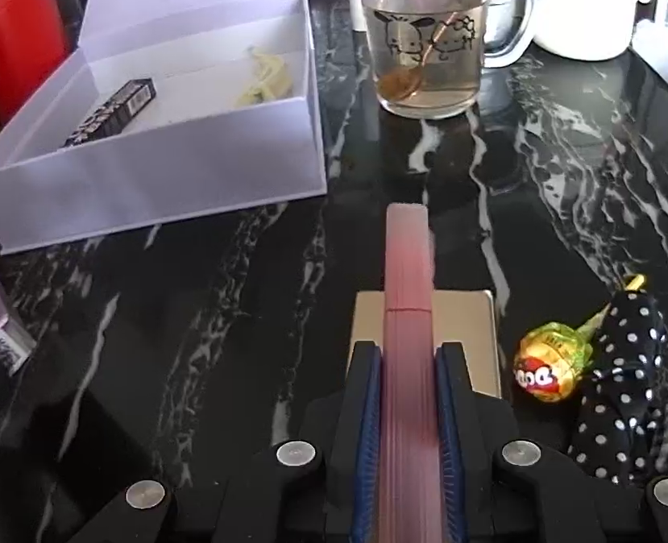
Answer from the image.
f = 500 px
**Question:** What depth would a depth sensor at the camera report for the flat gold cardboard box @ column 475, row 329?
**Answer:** About 5.7 inches.

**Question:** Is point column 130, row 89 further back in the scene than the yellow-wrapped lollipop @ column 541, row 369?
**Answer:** Yes.

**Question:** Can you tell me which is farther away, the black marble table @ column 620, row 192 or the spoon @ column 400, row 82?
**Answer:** The spoon.

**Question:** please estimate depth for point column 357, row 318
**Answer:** About 6.2 inches.

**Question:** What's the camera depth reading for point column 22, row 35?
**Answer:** About 13.0 inches.

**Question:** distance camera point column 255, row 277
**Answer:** About 9.1 inches.

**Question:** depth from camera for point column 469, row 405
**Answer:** About 3.5 inches.

